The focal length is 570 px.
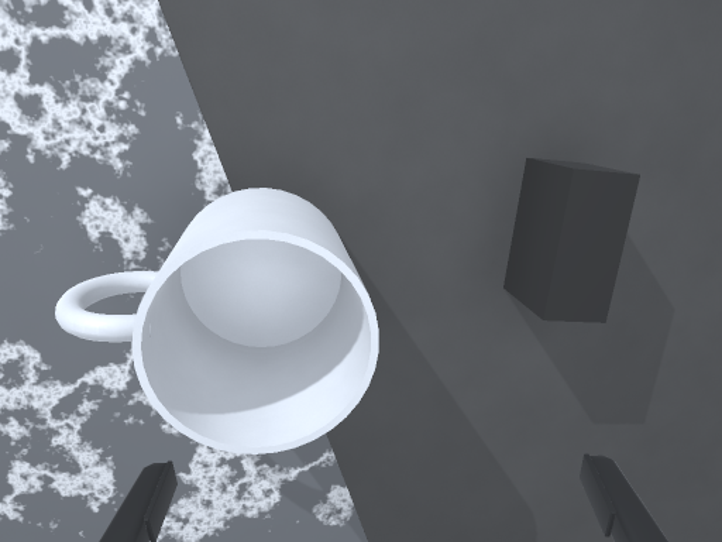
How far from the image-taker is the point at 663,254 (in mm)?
326

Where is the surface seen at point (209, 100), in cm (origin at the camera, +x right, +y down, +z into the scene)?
(-7.1, -8.0, 26.5)

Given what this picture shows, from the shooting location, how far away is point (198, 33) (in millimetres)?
256

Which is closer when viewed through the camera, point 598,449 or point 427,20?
point 427,20

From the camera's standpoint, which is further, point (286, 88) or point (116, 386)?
point (116, 386)

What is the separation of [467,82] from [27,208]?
0.22 m

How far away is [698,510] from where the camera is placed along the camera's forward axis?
0.39 m

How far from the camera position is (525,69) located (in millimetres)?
284

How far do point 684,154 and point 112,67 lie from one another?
296 mm

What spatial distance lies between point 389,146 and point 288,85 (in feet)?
0.19

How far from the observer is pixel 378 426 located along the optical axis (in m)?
0.33

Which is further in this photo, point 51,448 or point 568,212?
point 51,448

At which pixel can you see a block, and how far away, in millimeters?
[568, 239], 260 millimeters

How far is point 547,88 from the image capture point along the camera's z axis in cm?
28.8

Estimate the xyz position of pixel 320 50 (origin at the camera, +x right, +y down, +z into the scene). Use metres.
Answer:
(-0.019, -0.104, 0.266)

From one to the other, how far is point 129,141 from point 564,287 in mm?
216

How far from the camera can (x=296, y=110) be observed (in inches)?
10.73

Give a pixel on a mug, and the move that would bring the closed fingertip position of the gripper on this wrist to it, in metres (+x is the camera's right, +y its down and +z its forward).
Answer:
(244, 325), offset (-0.064, -0.014, 0.173)

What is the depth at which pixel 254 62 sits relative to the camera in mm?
264
